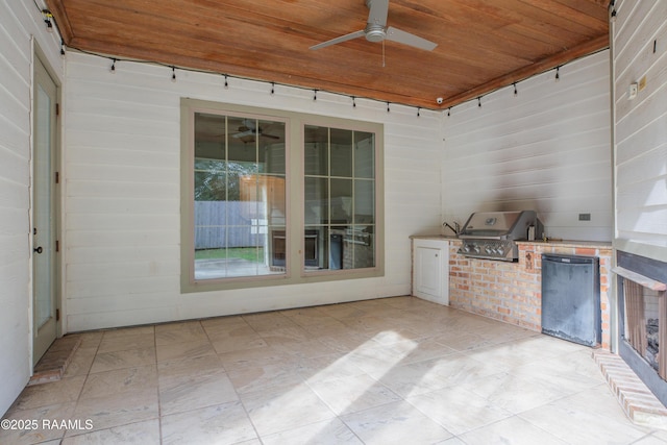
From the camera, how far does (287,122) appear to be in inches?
193

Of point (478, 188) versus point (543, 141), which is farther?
point (478, 188)

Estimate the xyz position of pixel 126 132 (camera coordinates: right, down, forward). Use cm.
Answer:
(-223, -97, 404)

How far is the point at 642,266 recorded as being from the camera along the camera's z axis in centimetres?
254

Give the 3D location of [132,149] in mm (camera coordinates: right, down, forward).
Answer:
(-2179, -792, 4074)

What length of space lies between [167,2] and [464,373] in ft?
12.7

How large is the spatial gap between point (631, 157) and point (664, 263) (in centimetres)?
95

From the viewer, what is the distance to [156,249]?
13.8ft

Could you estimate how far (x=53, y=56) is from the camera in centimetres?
343

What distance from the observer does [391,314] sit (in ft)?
15.2

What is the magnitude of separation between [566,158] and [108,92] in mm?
5064

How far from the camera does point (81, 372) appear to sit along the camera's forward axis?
290cm

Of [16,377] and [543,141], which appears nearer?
[16,377]

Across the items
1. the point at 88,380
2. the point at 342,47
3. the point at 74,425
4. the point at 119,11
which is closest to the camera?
the point at 74,425

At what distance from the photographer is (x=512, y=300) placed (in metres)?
4.20

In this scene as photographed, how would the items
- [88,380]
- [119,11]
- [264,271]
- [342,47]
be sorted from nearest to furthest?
1. [88,380]
2. [119,11]
3. [342,47]
4. [264,271]

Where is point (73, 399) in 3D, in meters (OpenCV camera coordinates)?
(-1.71, 1.17, 2.47)

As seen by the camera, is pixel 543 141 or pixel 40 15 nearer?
pixel 40 15

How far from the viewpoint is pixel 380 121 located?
5551mm

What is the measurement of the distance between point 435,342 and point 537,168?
8.31 ft

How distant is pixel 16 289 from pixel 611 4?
197 inches

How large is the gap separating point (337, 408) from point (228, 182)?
3035 mm

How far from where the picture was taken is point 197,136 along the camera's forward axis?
441 centimetres
